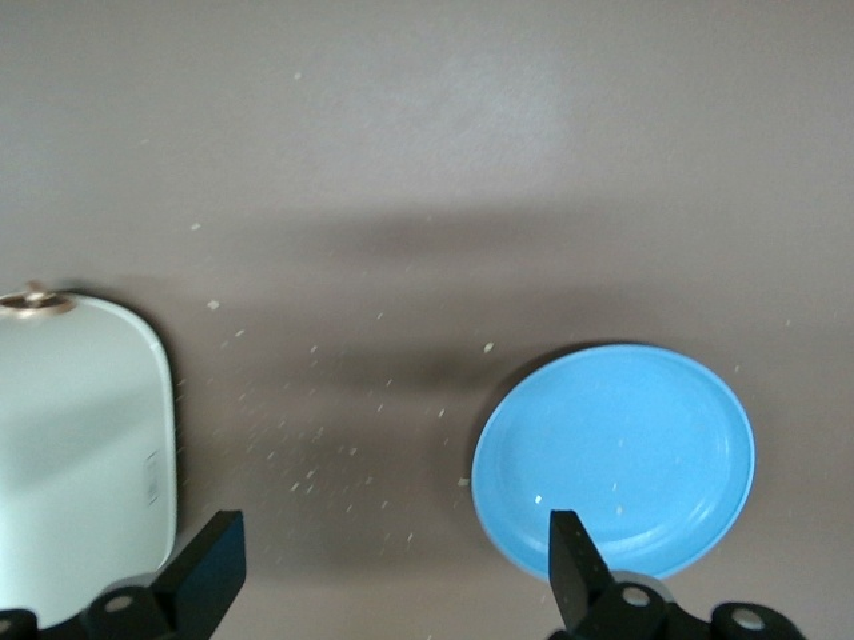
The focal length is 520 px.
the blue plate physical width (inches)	8
